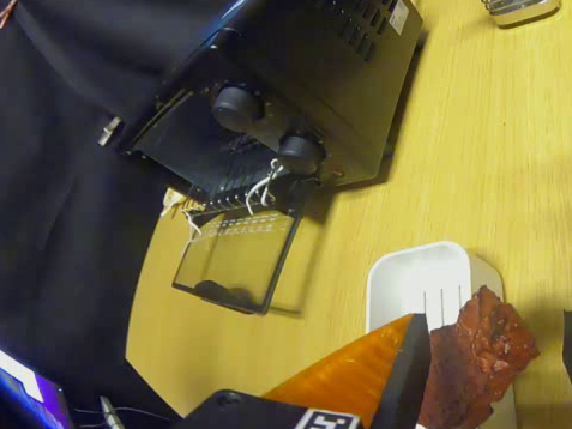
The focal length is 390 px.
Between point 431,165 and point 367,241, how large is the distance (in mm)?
87

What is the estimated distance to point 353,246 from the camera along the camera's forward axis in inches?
12.83

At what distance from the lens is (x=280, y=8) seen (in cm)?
25.9

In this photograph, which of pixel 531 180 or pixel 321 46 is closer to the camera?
pixel 531 180

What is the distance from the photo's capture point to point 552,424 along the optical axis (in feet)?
0.469

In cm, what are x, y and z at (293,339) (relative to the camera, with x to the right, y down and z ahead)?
(-0.4, 12.5, 34.0)

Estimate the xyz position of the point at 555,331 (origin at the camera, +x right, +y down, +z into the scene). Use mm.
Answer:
(130, 77, 163)

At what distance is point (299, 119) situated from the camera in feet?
0.923

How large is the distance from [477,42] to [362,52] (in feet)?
0.411

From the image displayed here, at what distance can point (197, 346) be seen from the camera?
0.509 metres

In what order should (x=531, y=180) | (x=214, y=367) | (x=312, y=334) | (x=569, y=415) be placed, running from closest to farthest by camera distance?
(x=569, y=415)
(x=531, y=180)
(x=312, y=334)
(x=214, y=367)

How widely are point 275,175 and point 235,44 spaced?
151 millimetres

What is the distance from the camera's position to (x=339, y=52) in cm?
29.7

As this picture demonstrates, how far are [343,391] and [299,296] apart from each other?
0.259m

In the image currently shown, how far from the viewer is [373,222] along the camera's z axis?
317mm

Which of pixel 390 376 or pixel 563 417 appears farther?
pixel 563 417

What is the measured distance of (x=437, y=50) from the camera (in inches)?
14.53

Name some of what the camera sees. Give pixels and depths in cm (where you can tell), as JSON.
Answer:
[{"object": "food", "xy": [477, 361]}, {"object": "white tray", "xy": [423, 283], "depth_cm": 23.2}, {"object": "toaster oven", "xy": [286, 67], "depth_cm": 26.3}]
